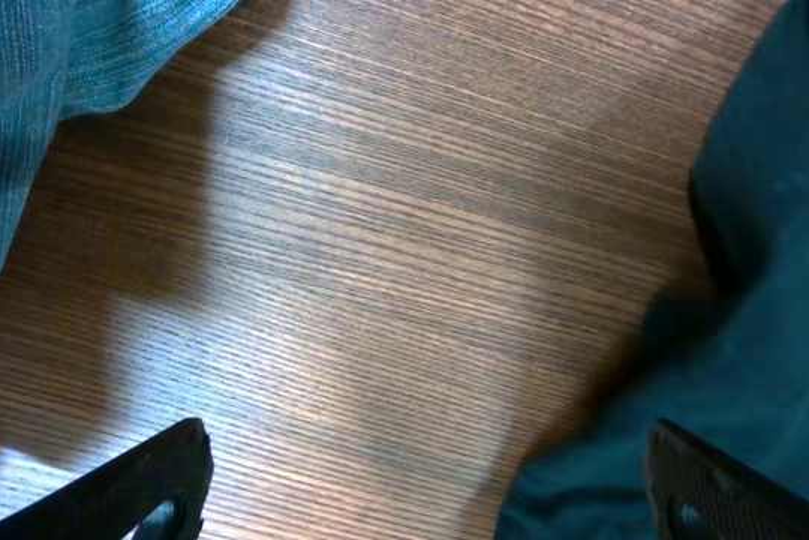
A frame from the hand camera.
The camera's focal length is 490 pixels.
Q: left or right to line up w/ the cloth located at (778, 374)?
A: Right, judging by the image.
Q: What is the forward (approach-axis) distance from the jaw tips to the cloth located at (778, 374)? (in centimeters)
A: 6.8 cm more.
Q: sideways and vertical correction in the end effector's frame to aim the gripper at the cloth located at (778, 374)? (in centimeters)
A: The gripper should go 12.5 cm right and 3.7 cm down.
